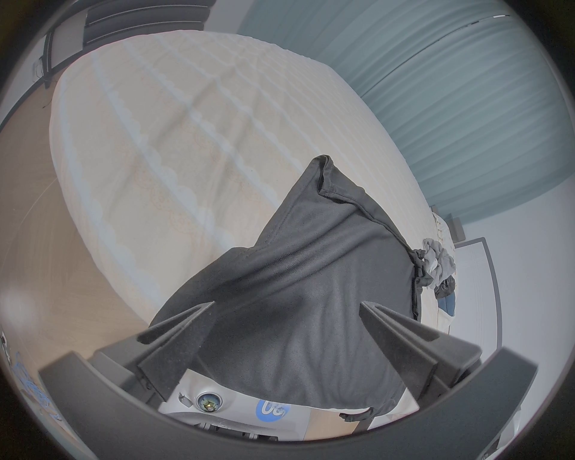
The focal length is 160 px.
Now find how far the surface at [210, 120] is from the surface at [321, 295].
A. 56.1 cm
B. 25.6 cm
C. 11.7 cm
B
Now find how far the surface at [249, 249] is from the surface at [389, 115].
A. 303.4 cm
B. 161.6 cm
B
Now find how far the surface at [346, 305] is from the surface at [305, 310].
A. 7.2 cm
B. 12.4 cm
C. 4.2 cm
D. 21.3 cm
A
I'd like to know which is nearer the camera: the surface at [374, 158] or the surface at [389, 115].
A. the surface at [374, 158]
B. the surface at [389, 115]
A
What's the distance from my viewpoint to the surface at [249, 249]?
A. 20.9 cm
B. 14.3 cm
B
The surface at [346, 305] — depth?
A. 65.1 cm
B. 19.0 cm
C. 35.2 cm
B
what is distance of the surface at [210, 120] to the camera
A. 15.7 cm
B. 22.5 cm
A
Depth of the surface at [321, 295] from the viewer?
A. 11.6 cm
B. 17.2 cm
B
